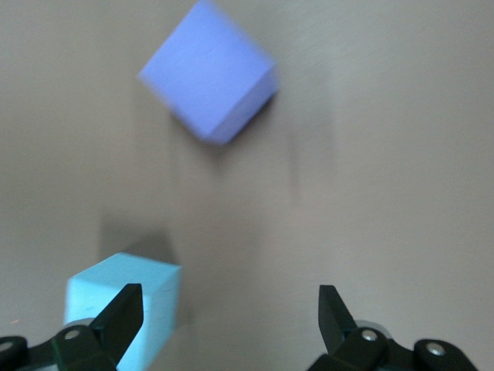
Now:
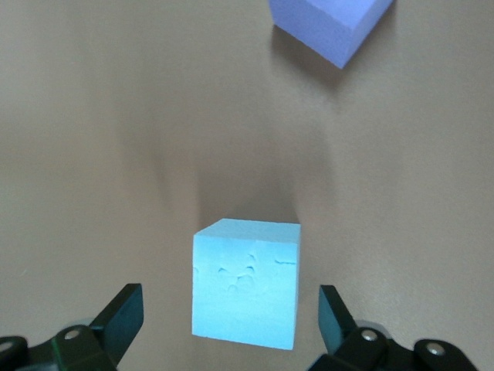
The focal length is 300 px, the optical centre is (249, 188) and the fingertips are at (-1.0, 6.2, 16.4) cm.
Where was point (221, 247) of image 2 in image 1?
[91, 291]
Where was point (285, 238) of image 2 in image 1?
[156, 279]
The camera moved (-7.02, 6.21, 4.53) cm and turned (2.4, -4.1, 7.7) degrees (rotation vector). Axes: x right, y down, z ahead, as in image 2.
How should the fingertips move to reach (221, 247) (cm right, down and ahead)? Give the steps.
In image 1: (91, 291)
Lens distortion: small
Corrected for the turn = (91, 291) rotated by (-2.4, 4.1, -7.7) degrees = (131, 320)
Disparity in x = 131 - 221 = -90 px
Pixels from centre = 131 - 249 = -118 px
Depth = (focal length · move right - pixels from centre · move ahead) / disparity = (300 · (-7.02) - (-118) · 4.53) / (-90) = (-2106 - (-534.54)) / (-90) = -1571.46 / (-90) = 17.5 cm
Right of the camera = (x - centre x) · depth / focal length = (221 - 249) · 17.5 / 300 = -1.6 cm
Down from the camera = (y - centre y) · depth / focal length = (247 - 188) · 17.5 / 300 = 3.4 cm
From the fingertips = (right, down, depth) - fingertips = (-1.6, 3.4, 17.5) - (-1.0, 6.2, 16.4) = (-0.6, -2.8, 1.1) cm
Would closing now pinch that exact spot? no
